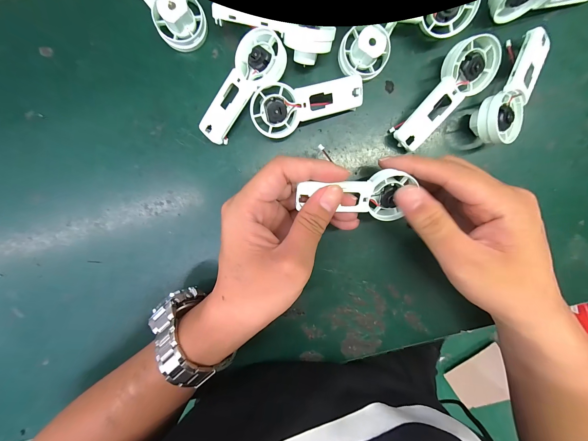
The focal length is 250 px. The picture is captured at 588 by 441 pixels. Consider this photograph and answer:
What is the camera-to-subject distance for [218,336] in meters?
0.171

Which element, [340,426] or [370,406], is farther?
[370,406]

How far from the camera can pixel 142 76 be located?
21.4cm

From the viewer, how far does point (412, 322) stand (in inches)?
9.76

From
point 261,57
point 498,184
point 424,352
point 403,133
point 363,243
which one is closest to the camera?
point 498,184

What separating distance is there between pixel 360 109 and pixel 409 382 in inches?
12.53

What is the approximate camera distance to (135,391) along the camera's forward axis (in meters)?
0.185

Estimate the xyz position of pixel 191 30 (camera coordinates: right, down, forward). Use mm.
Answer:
(-83, -154, 202)

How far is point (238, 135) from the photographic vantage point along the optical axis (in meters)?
0.221

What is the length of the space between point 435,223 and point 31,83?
13.56 inches

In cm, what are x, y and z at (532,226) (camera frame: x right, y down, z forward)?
(15.2, 0.4, 15.8)

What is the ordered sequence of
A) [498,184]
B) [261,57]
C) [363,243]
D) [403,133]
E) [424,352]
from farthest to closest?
[424,352] → [363,243] → [403,133] → [261,57] → [498,184]

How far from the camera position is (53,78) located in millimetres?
214

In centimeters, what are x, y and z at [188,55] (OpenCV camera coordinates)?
(-9.0, -14.2, 21.3)

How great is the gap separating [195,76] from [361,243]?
0.692ft

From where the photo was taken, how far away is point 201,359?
0.579 feet

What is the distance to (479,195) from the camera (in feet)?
0.535

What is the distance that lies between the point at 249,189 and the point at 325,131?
10.2 centimetres

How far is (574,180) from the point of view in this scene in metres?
0.230

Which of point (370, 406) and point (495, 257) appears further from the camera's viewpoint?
point (370, 406)

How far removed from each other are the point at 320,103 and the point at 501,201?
0.145 meters

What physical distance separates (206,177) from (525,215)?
244mm
